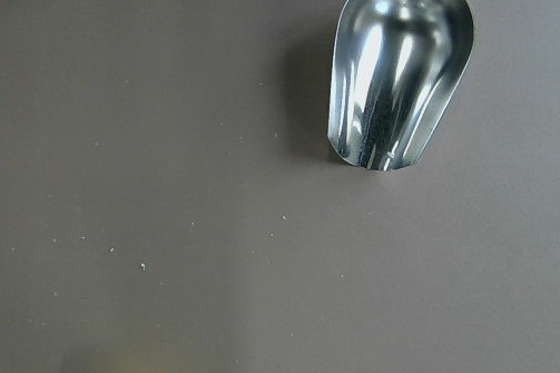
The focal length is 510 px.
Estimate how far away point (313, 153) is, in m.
0.40
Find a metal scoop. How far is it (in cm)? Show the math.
Pixel: (406, 27)
Endpoints: (340, 15), (472, 27)
Size in the image = √((472 − 340)² + (27 − 15)²) = 133 px
Real size ≈ 9.2 cm
Depth = focal length × real size ÷ size in the image = 510 × 9.2 ÷ 133 = 35.3 cm
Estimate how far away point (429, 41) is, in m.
0.37
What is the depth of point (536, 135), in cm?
39.2
